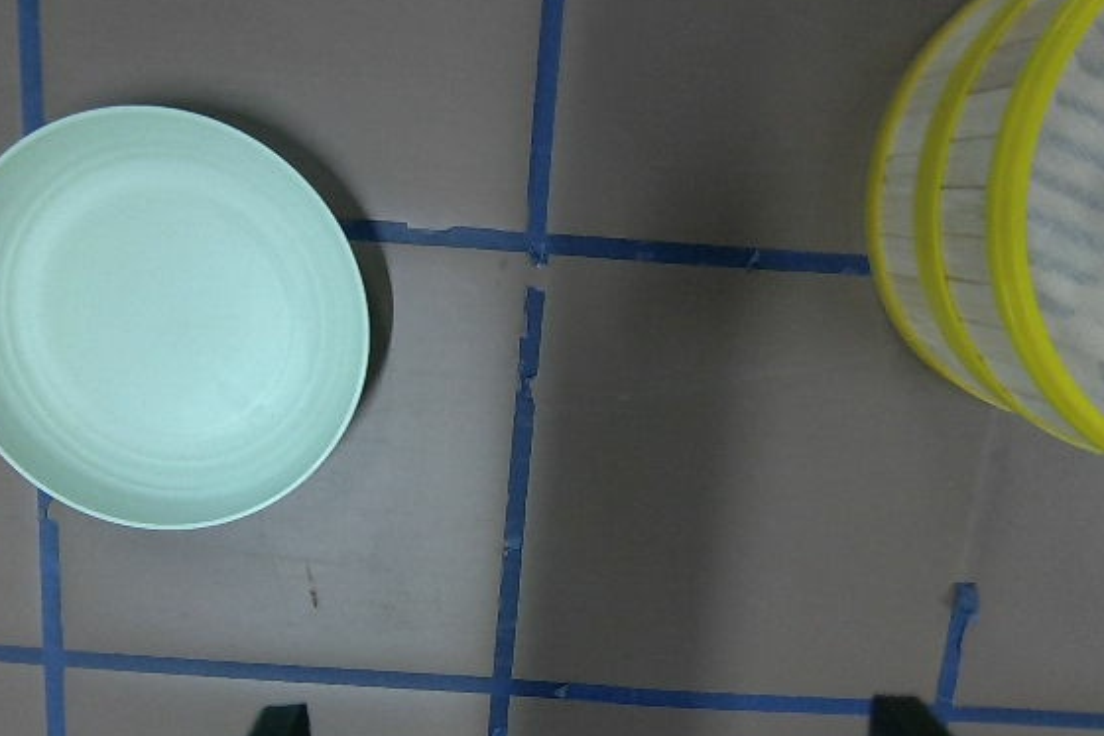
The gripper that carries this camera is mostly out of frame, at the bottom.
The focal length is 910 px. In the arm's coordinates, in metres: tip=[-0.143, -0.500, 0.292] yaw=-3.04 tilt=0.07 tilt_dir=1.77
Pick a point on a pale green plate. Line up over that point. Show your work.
Pale green plate: at (156, 311)
Where the gripper would land: (537, 400)
Gap right in the picture ≈ -0.187 m
Gap up in the picture ≈ 0.049 m
Picture right, in the arm's axes = (cos(yaw), sin(yaw)) = (cos(-3.04), sin(-3.04)) = (-0.995, -0.101)
Picture up, in the arm's axes = (-sin(yaw), cos(yaw)) = (0.101, -0.995)
Move = gap right × picture right + gap up × picture up = -0.187 × (-0.995, -0.101) + 0.049 × (0.101, -0.995) = (0.191, -0.030) m
Target = tip + move = (-0.143, -0.500) + (0.191, -0.030) = (0.048, -0.530) m
Distance to move = √(0.191² + (-0.030)²) = 0.193 m
Lined up before moving (within 0.02 m)? 0.193 ≥ 0.02, so no
